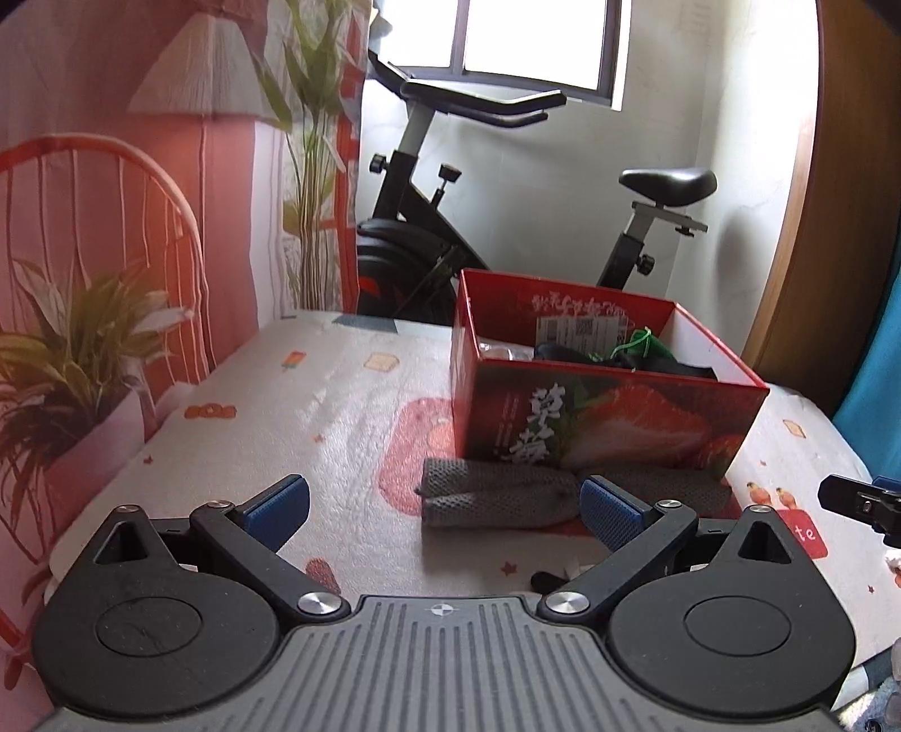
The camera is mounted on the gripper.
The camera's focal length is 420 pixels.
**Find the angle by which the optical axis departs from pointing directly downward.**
Approximately 61°.

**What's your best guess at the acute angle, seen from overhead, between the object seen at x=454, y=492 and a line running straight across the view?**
Approximately 7°.

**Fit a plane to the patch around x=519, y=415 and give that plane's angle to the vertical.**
Approximately 0°.

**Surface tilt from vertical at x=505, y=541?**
Approximately 90°.

